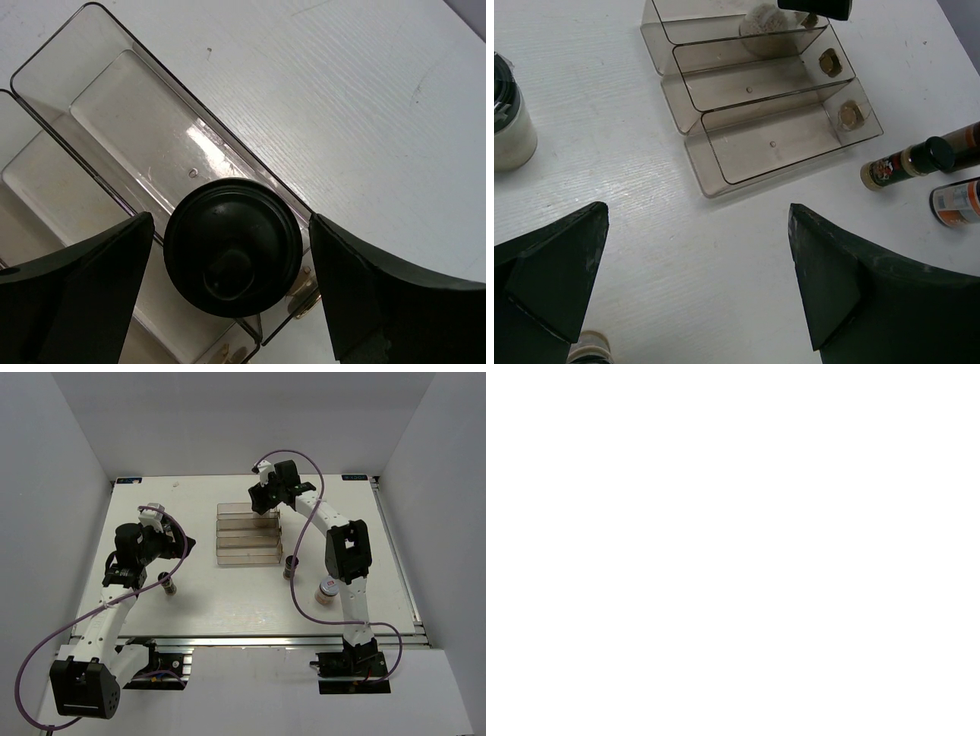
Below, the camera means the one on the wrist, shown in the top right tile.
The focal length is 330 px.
How far are the fingers' ends from the dark bottle @ <905, 163> in cm?

Approximately 34.6 cm.

